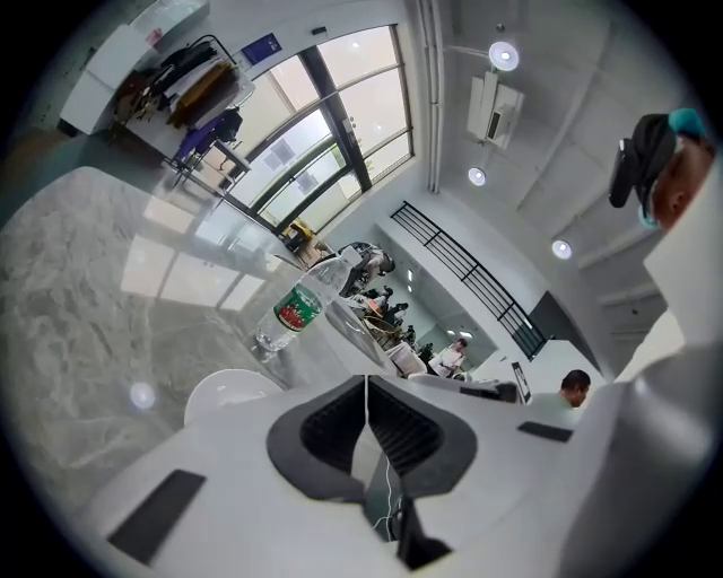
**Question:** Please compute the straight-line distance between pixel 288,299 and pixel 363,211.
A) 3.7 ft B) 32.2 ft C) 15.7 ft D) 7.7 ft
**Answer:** C

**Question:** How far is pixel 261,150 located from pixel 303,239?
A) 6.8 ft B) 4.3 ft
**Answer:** A

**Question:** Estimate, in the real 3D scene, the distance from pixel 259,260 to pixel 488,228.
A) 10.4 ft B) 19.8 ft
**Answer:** B

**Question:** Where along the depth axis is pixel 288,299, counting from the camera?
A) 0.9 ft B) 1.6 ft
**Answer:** A

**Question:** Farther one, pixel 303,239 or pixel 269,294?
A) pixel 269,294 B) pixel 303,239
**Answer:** B

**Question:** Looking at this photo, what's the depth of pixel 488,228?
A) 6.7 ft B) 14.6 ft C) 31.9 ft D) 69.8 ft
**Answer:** B

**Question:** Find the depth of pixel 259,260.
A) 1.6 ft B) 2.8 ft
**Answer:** A

